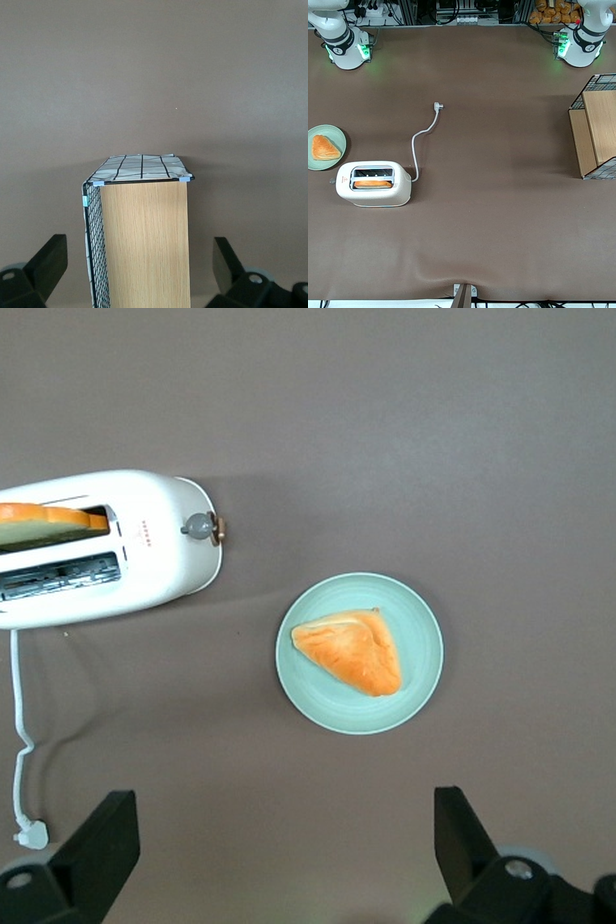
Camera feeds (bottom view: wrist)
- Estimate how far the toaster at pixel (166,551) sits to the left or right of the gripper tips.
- Left 13.1 centimeters.
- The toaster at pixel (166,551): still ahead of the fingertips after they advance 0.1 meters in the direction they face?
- Yep.
